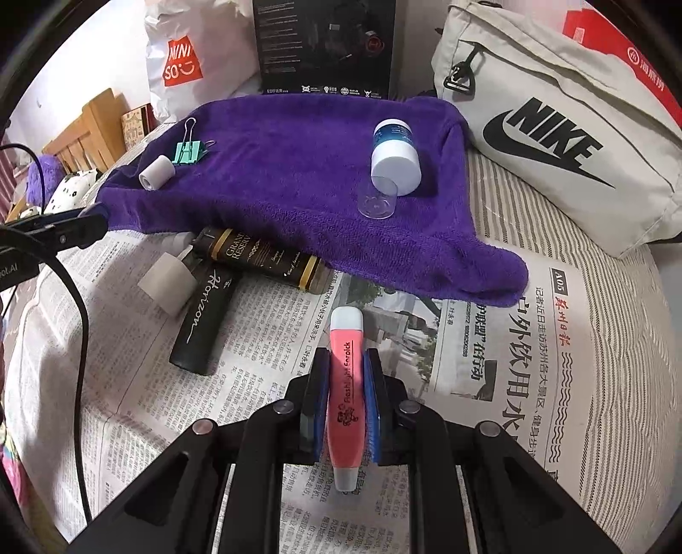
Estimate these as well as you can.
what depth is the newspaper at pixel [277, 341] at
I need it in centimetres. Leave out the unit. 13.1
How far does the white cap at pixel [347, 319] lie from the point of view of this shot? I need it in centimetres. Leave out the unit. 12.7
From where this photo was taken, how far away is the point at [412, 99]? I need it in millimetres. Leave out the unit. 237
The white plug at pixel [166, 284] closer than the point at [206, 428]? No.
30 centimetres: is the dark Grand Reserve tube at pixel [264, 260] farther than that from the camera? No.
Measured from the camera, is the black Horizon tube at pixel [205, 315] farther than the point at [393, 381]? Yes.
